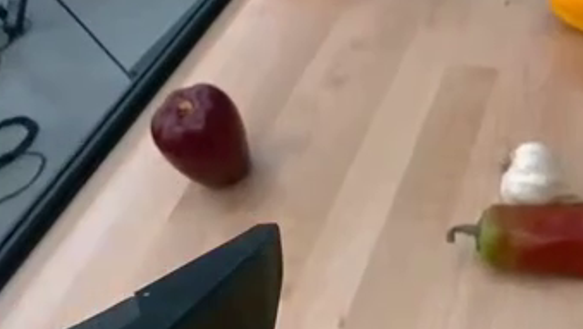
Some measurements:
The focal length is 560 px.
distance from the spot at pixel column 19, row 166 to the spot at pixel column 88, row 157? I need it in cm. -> 177.2 centimetres
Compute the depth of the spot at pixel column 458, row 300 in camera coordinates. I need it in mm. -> 351 millimetres
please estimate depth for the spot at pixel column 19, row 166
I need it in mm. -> 2168 millimetres
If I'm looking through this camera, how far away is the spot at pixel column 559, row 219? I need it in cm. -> 32.4 centimetres
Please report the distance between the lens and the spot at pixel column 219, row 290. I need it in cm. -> 8.4 centimetres
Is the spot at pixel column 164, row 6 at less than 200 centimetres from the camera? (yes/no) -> no
